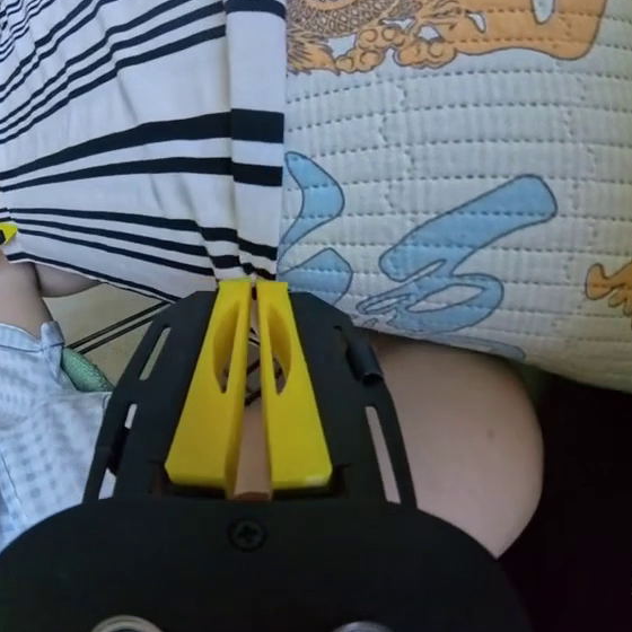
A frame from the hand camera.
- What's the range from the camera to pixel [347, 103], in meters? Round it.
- 0.10 m
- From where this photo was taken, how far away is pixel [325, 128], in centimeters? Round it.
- 11 cm
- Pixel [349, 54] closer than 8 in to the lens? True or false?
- true
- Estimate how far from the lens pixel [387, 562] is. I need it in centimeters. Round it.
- 5 cm
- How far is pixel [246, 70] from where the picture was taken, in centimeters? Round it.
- 11 cm
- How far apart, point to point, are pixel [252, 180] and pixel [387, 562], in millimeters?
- 137 mm
